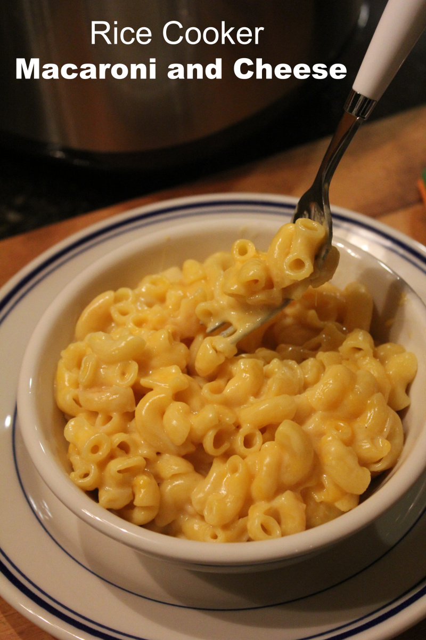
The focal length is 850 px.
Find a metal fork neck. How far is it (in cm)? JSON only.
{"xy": [344, 135], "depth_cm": 32.0}
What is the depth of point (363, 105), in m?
0.306
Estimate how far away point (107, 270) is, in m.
0.378
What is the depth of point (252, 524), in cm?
30.0
